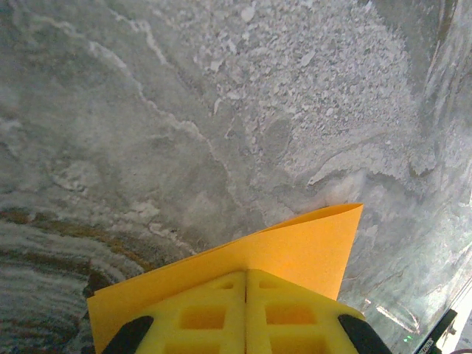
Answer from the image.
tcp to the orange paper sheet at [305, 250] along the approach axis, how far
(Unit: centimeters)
~1.6 cm

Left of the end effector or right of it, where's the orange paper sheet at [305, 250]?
right

